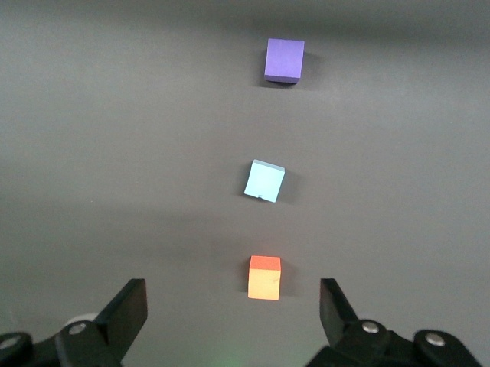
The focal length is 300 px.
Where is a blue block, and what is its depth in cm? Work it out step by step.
Position in the image: (266, 176)
Edge pixels: (260, 197), (269, 163)
Size in the image = √((269 − 260)² + (197 − 163)²) = 35 px
Physical size ≈ 6.4 cm
Distance from the camera = focal length × physical size ÷ size in the image = 300 × 6.4 ÷ 35 = 54.9 cm
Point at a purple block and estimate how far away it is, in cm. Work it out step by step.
Position in the image: (285, 53)
Edge pixels: (266, 59), (301, 62)
Size in the image = √((301 − 266)² + (62 − 59)²) = 35 px
Physical size ≈ 6.0 cm
Distance from the camera = focal length × physical size ÷ size in the image = 300 × 6.0 ÷ 35 = 51.4 cm
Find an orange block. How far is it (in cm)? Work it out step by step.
Position in the image: (264, 271)
Edge pixels: (262, 299), (266, 256)
Size in the image = √((266 − 262)² + (299 − 256)²) = 43 px
Physical size ≈ 8.4 cm
Distance from the camera = focal length × physical size ÷ size in the image = 300 × 8.4 ÷ 43 = 58.6 cm
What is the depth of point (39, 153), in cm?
62.7
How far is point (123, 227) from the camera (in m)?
0.64
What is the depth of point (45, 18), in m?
0.58
